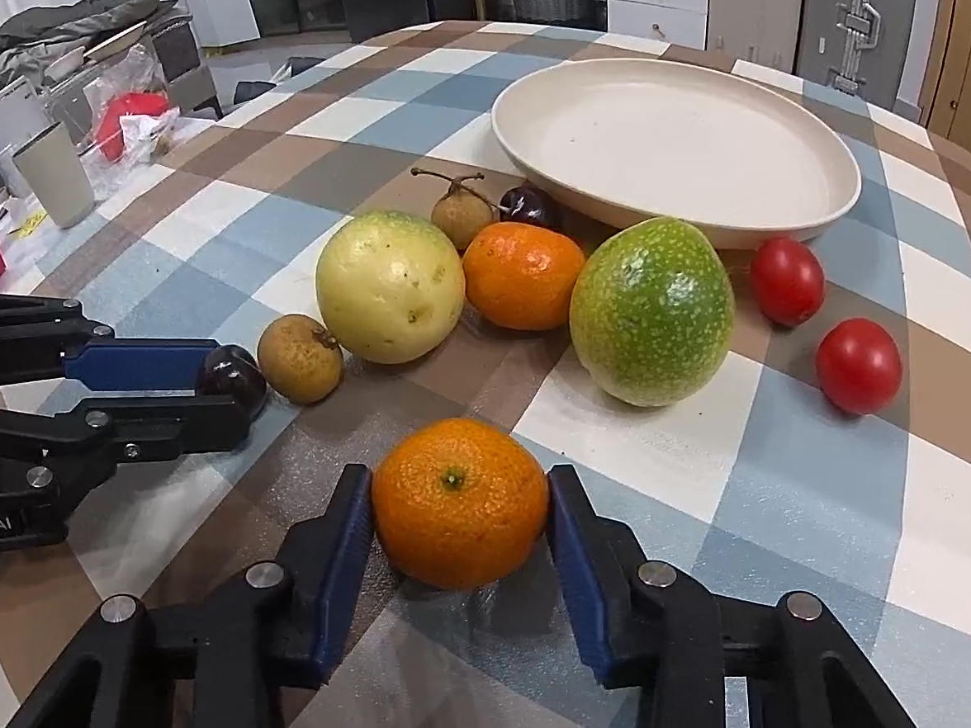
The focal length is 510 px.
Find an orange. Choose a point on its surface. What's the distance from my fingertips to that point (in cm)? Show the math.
Where the fingertips would meet: pixel (462, 494), depth ≈ 12.9 cm
Orange: pixel (459, 498), depth ≈ 10.5 cm
Ahead = object depth − fingertip depth = 10.5 − 12.9 = -2.4 cm
Right of the fingertips ≈ -0.1 cm
Down from the fingertips ≈ -0.6 cm
Total distance = √(ahead² + right² + down²) = √((-2.4)² + (-0.1)² + (-0.6)²) = 2.5 cm
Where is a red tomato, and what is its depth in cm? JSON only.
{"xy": [785, 271], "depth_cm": 16.2}
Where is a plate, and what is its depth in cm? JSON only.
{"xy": [629, 140], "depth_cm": 27.2}
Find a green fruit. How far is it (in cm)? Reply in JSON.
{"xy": [651, 296], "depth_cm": 12.9}
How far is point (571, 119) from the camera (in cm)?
28.7
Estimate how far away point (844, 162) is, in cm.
21.0
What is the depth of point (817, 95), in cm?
33.1
